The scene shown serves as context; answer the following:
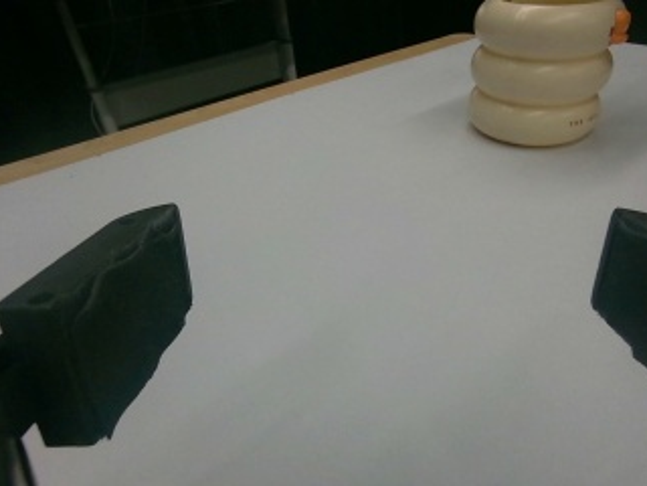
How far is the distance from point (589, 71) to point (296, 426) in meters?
0.30

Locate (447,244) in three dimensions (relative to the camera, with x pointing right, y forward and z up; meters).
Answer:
(0.072, 0.249, -0.001)

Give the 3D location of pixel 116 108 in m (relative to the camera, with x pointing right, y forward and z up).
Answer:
(-0.759, 1.682, 0.496)

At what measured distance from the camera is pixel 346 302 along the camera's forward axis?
0.723 feet

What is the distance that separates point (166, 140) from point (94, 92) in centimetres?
140.5

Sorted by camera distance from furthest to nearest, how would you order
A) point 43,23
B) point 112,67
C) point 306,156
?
point 112,67 → point 43,23 → point 306,156

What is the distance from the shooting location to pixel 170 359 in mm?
204

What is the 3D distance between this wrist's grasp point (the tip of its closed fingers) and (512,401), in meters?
0.10

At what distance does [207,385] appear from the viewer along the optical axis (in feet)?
0.62

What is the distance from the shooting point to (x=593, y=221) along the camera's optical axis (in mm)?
252

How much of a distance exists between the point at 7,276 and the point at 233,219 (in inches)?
5.14

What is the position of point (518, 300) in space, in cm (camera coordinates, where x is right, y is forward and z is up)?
(9.6, 20.8, -2.8)

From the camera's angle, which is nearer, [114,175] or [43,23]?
[114,175]

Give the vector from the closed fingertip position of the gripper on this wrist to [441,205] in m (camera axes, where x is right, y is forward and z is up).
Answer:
(0.058, 0.172, 0.026)

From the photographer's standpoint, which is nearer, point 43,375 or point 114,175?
point 43,375

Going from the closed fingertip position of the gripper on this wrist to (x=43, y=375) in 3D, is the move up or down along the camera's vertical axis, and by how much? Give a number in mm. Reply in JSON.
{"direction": "down", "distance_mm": 17}

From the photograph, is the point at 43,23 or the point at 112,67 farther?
the point at 112,67

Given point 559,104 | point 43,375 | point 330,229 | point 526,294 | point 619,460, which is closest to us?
point 43,375

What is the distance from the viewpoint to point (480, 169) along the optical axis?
31.6cm

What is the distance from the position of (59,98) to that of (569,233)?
1.79m

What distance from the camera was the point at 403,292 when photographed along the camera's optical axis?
222 millimetres

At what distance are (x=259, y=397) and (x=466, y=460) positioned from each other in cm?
8.3

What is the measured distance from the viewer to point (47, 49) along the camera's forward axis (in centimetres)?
150.8

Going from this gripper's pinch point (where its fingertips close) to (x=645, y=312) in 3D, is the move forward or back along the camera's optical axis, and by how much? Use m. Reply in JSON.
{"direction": "back", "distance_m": 0.039}

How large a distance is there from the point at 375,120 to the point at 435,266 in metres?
0.21

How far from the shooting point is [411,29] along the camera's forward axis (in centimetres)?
203.5

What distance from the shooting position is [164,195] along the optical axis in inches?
12.96
